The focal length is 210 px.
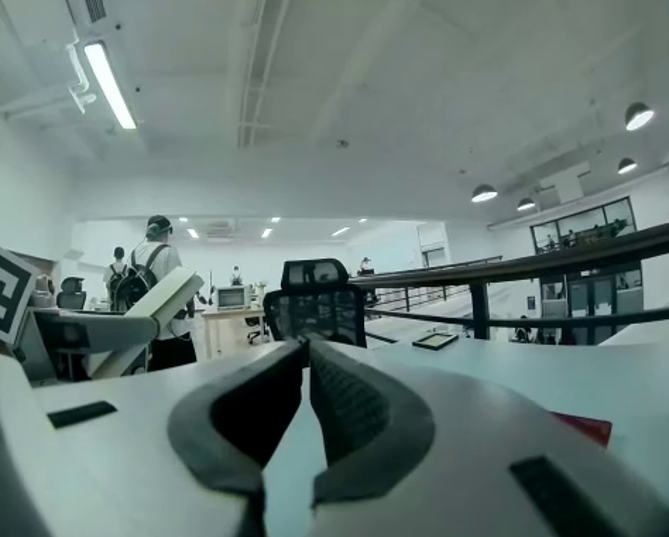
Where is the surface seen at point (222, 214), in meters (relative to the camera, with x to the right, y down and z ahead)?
(-1.663, -0.784, 2.811)

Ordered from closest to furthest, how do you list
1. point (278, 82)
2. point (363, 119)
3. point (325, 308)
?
point (325, 308) → point (278, 82) → point (363, 119)

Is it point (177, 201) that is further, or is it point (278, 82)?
point (177, 201)

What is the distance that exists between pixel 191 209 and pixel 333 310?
280.3 centimetres

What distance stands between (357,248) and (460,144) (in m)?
3.317

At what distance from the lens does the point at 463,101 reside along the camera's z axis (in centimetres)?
243.5

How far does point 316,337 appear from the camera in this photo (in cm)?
99.1

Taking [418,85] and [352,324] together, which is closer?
[352,324]

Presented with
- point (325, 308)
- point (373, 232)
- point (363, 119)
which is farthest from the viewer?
point (373, 232)

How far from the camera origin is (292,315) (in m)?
0.967

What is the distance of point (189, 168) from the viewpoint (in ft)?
8.382

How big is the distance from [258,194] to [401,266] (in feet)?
12.840

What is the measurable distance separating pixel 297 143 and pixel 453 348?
360.0 centimetres

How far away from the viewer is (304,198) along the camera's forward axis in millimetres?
3321

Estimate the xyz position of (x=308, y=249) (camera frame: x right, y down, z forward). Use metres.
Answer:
(-0.663, -0.482, 5.382)

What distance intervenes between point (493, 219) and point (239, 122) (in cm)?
627.0

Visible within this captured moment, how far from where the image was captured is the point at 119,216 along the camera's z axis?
7.031 ft

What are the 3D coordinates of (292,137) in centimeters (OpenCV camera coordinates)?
(-65.9, -216.9, 307.9)

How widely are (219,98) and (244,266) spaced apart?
12.056ft

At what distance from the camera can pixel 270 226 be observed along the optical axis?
473.3 centimetres

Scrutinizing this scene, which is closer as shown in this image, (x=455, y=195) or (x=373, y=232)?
(x=455, y=195)

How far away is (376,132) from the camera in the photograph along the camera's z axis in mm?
3113

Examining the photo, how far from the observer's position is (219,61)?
142.0 cm
